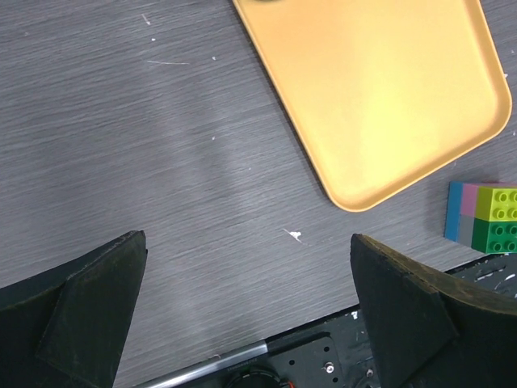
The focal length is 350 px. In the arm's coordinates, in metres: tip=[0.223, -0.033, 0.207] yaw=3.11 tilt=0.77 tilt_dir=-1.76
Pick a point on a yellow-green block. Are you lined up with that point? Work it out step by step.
Yellow-green block: pixel (498, 201)
Spot straight below the gripper: (218, 192)
Gap right in the picture ~ 0.257 m
Gap up in the picture ~ -0.007 m
Picture right, in the arm's axes = (cos(yaw), sin(yaw)) = (cos(3.11), sin(3.11)) = (-1.000, 0.032)
Picture up, in the arm's axes = (-sin(yaw), cos(yaw)) = (-0.032, -1.000)
Move = gap right * picture right + gap up * picture up = 0.257 * (-1.000, 0.032) + (-0.007) * (-0.032, -1.000) = (-0.257, 0.015) m
New position = tip + move = (0.223, -0.033) + (-0.257, 0.015) = (-0.034, -0.018) m
Length of the move = sqrt((-0.257)**2 + 0.015**2) = 0.257 m
Lined up (within 0.02 m)? 0.257 >= 0.02, so no
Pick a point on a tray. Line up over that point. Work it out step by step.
Tray: pixel (384, 70)
Spot straight below the gripper: (218, 192)
Gap right in the picture ~ 0.166 m
Gap up in the picture ~ 0.120 m
Picture right, in the arm's axes = (cos(yaw), sin(yaw)) = (cos(3.11), sin(3.11)) = (-1.000, 0.032)
Picture up, in the arm's axes = (-sin(yaw), cos(yaw)) = (-0.032, -1.000)
Move = gap right * picture right + gap up * picture up = 0.166 * (-1.000, 0.032) + 0.120 * (-0.032, -1.000) = (-0.170, -0.115) m
New position = tip + move = (0.223, -0.033) + (-0.170, -0.115) = (0.053, -0.148) m
Length of the move = sqrt((-0.170)**2 + (-0.115)**2) = 0.205 m
Lined up already (within 0.02 m)? 0.205 >= 0.02, so no
